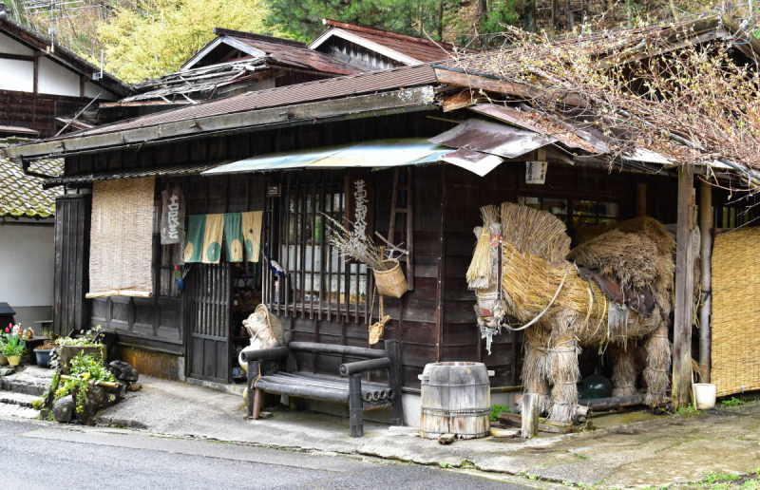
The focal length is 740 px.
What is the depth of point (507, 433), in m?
8.484
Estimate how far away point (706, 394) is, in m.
9.688
